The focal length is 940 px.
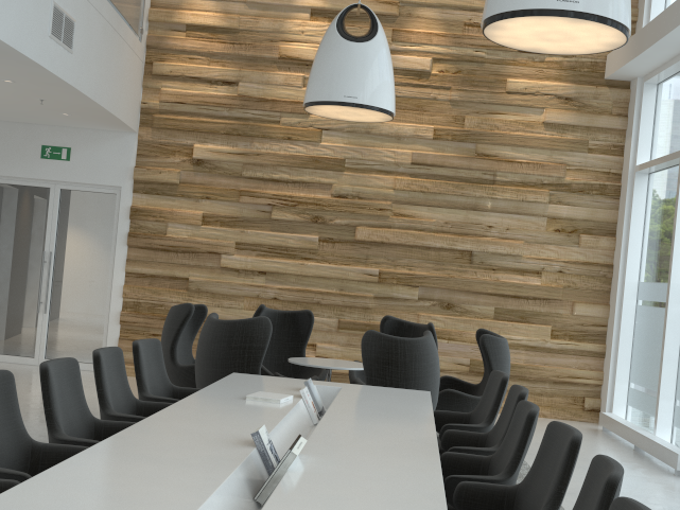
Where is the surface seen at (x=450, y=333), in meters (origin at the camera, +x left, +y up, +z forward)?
(-1.38, -0.98, 11.68)

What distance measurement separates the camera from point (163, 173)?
12.2 metres

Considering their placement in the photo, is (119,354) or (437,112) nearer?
(119,354)

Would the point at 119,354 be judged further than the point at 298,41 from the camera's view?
No

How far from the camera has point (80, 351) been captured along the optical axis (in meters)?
12.4

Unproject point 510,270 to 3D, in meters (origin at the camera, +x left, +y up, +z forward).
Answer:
(-2.14, -0.20, 11.66)

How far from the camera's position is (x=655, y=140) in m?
11.1

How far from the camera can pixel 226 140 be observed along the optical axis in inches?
477

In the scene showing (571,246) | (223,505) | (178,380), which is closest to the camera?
(223,505)

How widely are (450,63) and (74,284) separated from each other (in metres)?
5.59

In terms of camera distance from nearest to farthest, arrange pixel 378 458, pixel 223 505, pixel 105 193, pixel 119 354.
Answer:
pixel 223 505 → pixel 378 458 → pixel 119 354 → pixel 105 193

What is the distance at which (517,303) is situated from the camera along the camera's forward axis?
459 inches

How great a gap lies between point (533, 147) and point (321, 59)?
386 centimetres

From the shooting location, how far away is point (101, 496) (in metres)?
3.24

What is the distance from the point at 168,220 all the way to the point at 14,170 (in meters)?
2.11

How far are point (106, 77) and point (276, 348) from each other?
11.3 feet

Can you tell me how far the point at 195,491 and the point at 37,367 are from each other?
9.48 meters

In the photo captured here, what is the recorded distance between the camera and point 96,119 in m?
11.4

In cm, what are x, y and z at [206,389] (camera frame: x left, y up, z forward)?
(86, -87, 612)

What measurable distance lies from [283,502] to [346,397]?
2.99m

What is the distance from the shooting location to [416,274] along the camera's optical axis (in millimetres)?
11763

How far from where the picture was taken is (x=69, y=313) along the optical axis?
12429 mm

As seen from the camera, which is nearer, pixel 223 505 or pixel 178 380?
pixel 223 505
